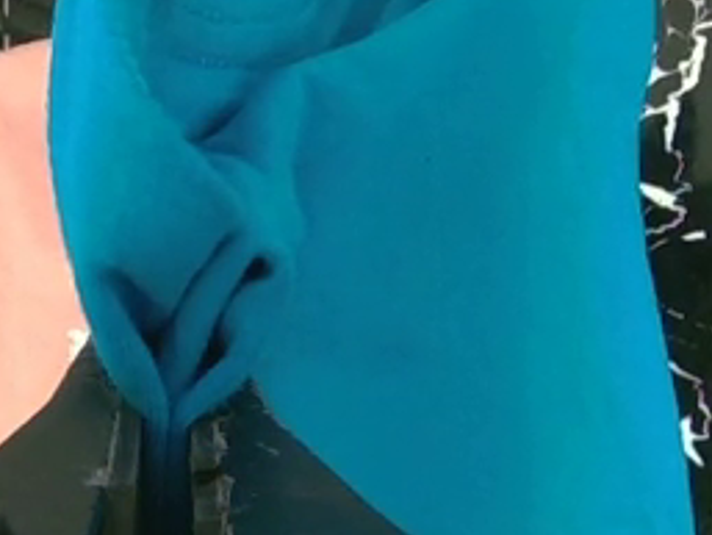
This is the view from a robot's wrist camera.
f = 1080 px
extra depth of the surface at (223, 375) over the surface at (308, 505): 3 centimetres
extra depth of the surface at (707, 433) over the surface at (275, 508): 26 centimetres
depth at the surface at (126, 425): 10 centimetres
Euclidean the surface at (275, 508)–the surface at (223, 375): 3 centimetres
